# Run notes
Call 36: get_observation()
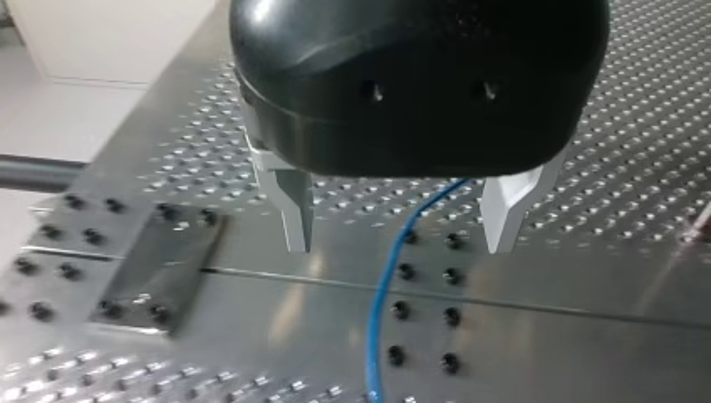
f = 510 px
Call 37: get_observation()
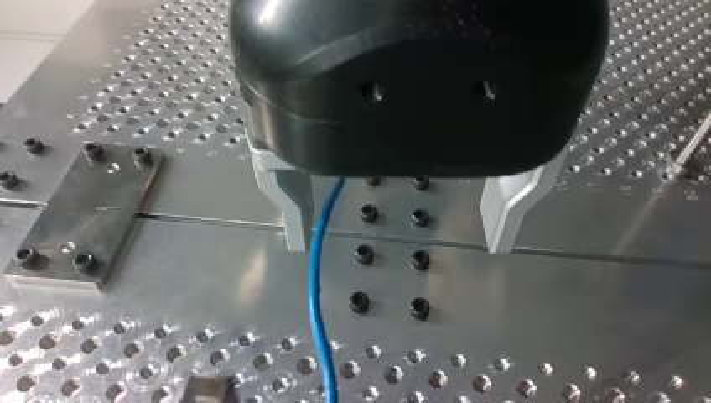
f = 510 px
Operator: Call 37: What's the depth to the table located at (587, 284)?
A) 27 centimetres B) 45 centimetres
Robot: A)
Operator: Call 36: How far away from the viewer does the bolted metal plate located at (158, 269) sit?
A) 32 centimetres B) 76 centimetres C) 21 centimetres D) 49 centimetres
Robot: A)
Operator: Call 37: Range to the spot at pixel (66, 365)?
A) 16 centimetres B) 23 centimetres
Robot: B)
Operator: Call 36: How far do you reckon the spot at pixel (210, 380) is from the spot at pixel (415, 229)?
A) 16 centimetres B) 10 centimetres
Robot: A)
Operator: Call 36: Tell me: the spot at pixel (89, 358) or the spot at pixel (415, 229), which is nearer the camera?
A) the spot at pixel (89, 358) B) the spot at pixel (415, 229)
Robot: A)
